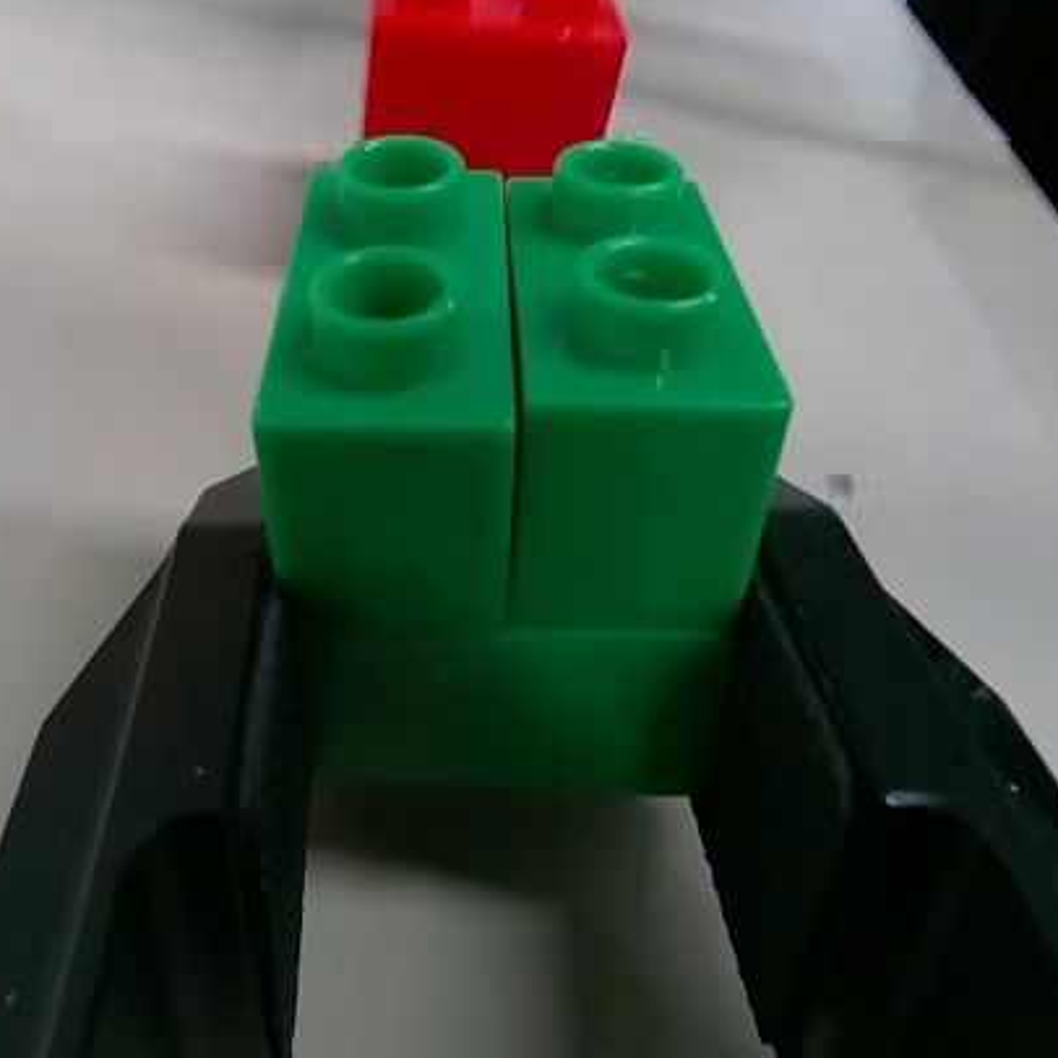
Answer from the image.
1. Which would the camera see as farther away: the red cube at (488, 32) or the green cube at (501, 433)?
The red cube
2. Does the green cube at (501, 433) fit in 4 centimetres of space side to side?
Yes
